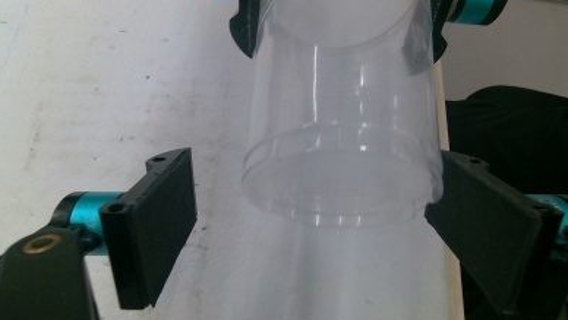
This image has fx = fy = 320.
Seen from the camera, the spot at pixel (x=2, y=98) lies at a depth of 21.2 cm.
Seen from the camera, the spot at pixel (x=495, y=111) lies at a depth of 34.4 cm.
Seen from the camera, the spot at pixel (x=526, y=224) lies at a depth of 6.9 cm.
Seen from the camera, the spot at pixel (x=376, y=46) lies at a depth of 9.0 cm.
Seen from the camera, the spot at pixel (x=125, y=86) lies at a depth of 21.7 cm.
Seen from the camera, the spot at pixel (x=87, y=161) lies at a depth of 19.9 cm.
